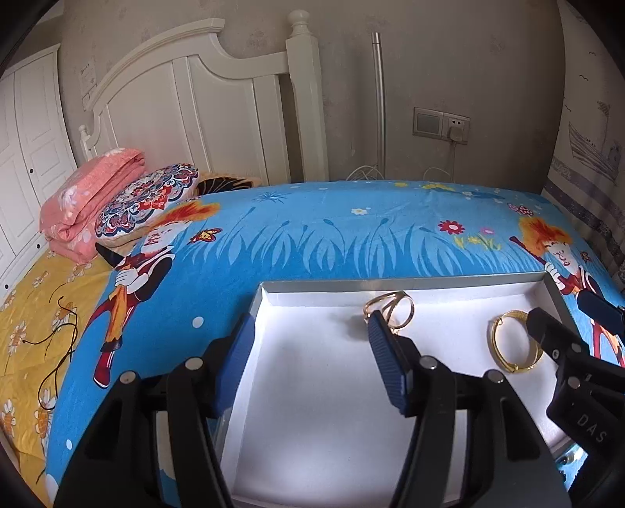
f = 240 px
If I'm looking through this camera, how far away is pixel (465, 165)? Measure in millimeters. Number only.
Answer:
590
So how far away from us is pixel (137, 195) in this picture? Measure in millimeters. Number only.
Answer:
523
how far away is pixel (394, 165) from the camera in this shot
Measure in millimeters. Number only.
Answer:
671
Please report the distance between the lens and pixel (477, 355). Measure in millimeters. Number only.
Answer:
147
Work out how far pixel (137, 195) is from pixel (262, 434). Measure in millimeters. Number only.
Answer:
663
Work out which of pixel (262, 434) and pixel (181, 100) is closer to the camera.
Answer:
pixel (262, 434)
Distance of pixel (417, 70) from the lens? Measure in millimeters. Number only.
Answer:
463
Measure pixel (181, 100) to pixel (465, 165), straight line. Measure in millimeters. Number only.
Answer:
980
